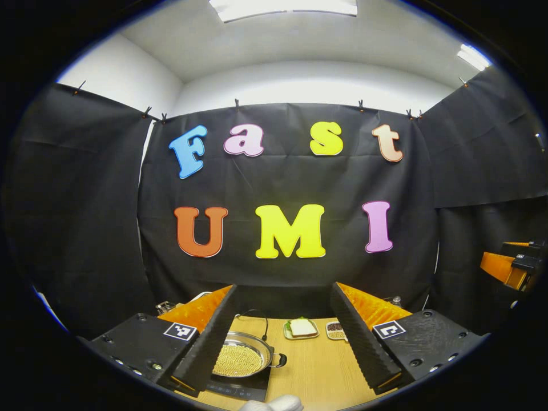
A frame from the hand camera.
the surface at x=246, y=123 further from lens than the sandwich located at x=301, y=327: yep
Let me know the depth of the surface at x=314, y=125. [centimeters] The camera depth at the surface at x=314, y=125 is 90.1 cm.
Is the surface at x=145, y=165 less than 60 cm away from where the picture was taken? nope
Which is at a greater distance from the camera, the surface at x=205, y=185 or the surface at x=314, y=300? Between the surface at x=205, y=185 and the surface at x=314, y=300, the one lying at greater depth is the surface at x=205, y=185.
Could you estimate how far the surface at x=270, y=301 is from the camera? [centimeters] The surface at x=270, y=301 appears at a camera distance of 78.2 cm.
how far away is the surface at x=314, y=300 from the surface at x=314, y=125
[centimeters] The surface at x=314, y=125 and the surface at x=314, y=300 are 104.0 cm apart.
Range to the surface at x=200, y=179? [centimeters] The range from the camera to the surface at x=200, y=179 is 90.0 cm.
